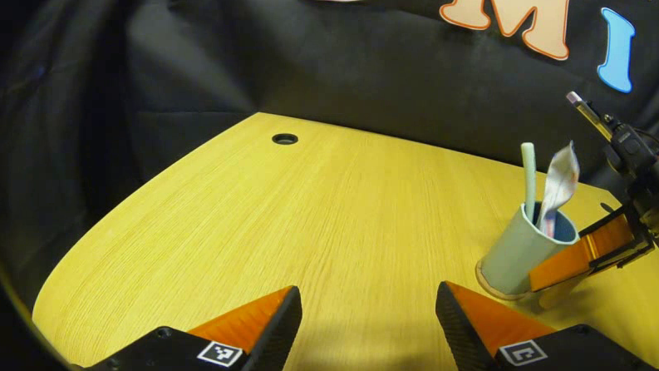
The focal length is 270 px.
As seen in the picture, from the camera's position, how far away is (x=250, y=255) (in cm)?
29.6

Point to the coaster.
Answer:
(496,293)

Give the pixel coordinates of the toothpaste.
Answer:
(559, 183)

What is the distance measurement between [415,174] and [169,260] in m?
0.439

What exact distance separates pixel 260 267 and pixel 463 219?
31.3cm

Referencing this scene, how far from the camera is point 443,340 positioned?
0.212m

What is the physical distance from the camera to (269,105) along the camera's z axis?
592mm

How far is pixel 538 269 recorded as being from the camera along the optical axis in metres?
0.199

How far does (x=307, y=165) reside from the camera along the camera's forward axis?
47.9cm

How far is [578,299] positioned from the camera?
0.221 meters

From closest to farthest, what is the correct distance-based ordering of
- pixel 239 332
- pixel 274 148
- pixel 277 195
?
1. pixel 239 332
2. pixel 277 195
3. pixel 274 148

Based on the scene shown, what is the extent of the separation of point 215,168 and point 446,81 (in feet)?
1.631

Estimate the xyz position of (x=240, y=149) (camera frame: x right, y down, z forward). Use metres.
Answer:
(-0.178, -0.078, 0.502)

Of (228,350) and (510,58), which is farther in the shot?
(510,58)

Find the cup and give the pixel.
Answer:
(513, 258)

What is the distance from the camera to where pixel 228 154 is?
481 mm

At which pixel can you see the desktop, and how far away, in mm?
[338, 223], 364 mm

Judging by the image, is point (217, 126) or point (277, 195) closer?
point (277, 195)

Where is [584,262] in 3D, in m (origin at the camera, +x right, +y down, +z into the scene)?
(0.219, 0.083, 0.143)

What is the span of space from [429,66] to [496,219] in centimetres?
37.0

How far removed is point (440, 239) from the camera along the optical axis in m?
0.346
